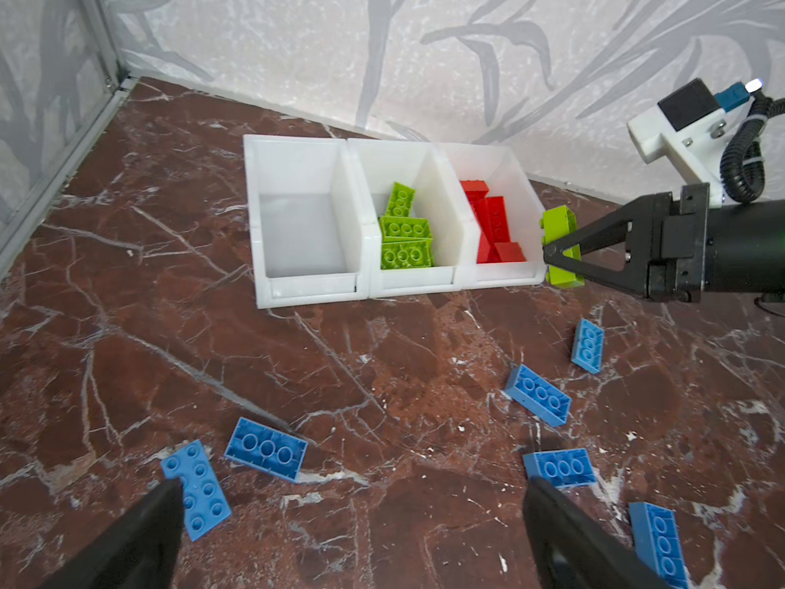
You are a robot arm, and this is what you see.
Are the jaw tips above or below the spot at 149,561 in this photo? above
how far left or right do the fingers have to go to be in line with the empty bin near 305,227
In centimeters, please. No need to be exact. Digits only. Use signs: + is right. -6
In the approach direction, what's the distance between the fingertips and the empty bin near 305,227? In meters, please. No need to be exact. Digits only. 0.38
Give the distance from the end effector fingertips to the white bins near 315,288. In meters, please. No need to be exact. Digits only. 0.28
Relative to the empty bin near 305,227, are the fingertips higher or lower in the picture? lower
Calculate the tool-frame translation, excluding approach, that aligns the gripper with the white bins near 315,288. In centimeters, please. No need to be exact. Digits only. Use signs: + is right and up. (-3, -6)
